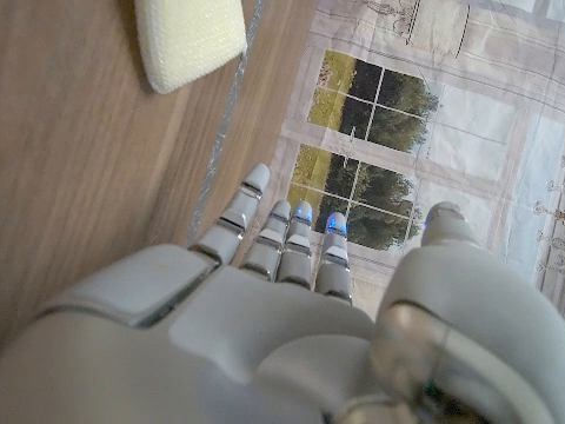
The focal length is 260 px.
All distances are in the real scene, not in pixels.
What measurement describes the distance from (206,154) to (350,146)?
0.340 m

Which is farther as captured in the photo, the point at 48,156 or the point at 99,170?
the point at 99,170

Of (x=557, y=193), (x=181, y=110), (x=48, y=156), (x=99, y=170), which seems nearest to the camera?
(x=48, y=156)

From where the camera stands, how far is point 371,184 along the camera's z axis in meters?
0.512

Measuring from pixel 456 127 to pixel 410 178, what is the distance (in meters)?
0.138

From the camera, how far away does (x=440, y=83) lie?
50.5 centimetres

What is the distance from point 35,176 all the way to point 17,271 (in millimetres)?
39

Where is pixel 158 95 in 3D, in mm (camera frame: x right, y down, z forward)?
(-76, -67, 182)

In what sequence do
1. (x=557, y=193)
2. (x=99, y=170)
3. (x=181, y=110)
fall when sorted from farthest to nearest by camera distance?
(x=557, y=193)
(x=181, y=110)
(x=99, y=170)

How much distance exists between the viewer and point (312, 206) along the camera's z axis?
1.715ft

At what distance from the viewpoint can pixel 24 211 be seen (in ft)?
0.413

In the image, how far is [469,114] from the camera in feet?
1.619

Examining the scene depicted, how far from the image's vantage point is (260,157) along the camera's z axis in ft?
1.494

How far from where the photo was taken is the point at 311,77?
54.0 cm

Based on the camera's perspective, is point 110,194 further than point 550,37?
No

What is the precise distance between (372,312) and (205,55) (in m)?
0.481

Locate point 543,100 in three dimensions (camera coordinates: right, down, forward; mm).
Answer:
(546, -217, 474)

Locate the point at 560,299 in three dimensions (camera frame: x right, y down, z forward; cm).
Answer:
(57.1, 16.7, 44.8)

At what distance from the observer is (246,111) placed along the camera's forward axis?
33.5cm

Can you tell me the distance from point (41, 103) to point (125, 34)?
5.2 cm

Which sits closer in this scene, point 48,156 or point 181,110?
point 48,156

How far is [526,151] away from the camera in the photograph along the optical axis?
1.559 ft

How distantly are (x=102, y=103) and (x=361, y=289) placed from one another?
0.473 metres
